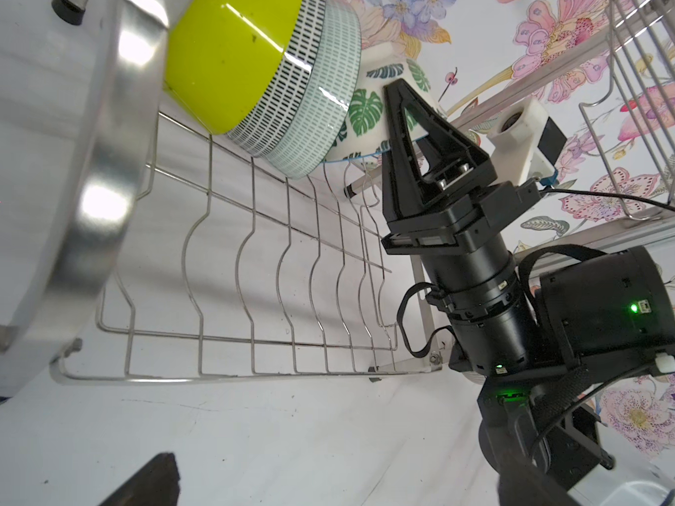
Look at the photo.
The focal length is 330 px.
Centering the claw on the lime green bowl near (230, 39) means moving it 4.9 cm to the left and 11.4 cm up.
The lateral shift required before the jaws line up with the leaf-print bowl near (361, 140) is 1.8 cm to the right.
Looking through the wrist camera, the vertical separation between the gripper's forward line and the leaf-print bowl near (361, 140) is 6.8 cm up.
